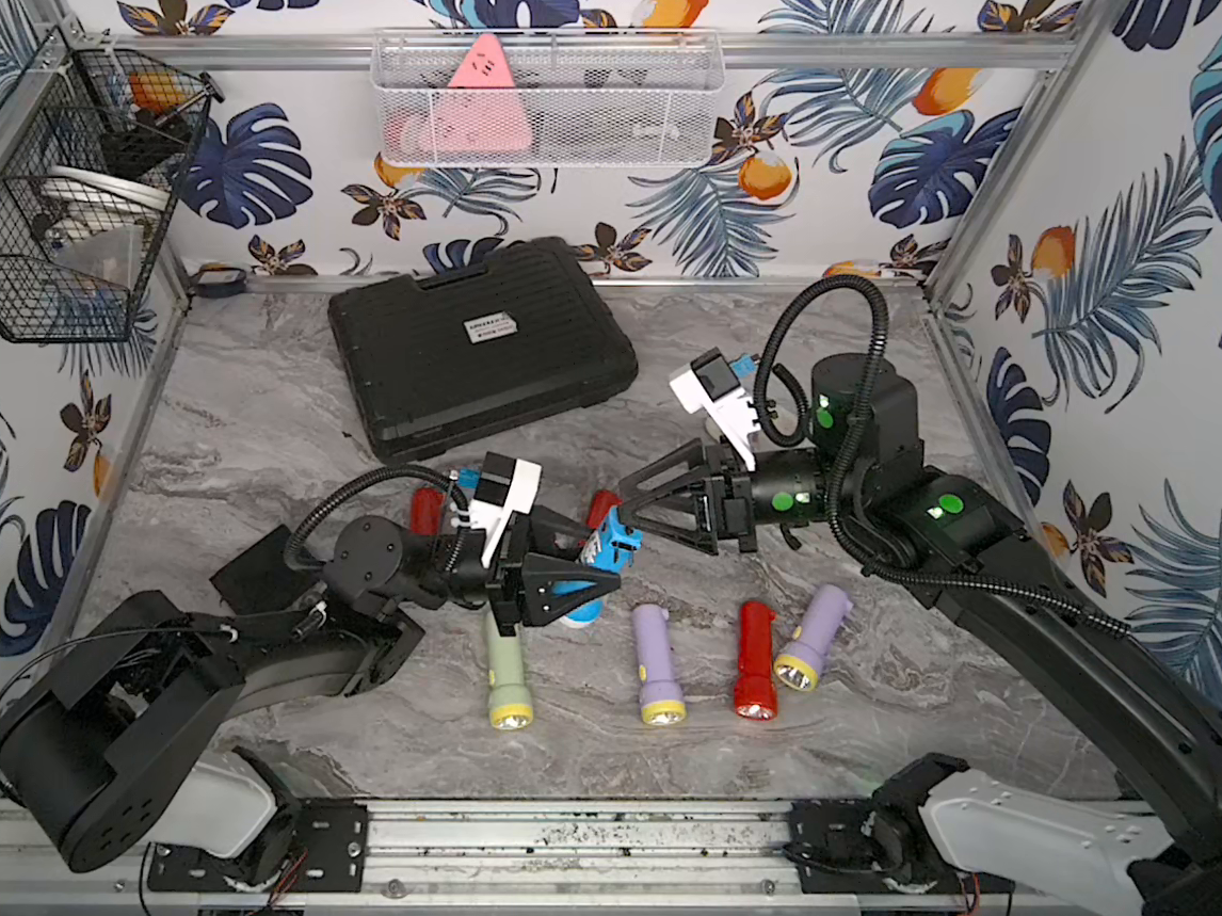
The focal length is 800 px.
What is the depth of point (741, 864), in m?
0.763
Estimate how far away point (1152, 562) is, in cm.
84.8
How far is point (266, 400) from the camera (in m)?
1.113
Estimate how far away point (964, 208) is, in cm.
115.8
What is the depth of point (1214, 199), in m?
0.775
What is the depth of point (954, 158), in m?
1.105
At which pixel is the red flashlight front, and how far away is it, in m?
(757, 697), 0.829 m
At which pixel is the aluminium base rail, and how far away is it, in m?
(425, 852), 0.772 m
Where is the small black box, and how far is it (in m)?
(244, 578), 0.913 m
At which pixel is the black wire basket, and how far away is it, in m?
(50, 231), 0.853 m
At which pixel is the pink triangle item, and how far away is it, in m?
(481, 112), 0.912 m
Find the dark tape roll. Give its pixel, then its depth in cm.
(221, 280), 123.8 cm
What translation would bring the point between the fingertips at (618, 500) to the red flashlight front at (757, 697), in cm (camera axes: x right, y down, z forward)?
16.7, 23.4, 17.6
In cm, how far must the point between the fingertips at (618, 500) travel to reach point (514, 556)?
9.7
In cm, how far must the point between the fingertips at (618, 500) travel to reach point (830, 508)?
16.4
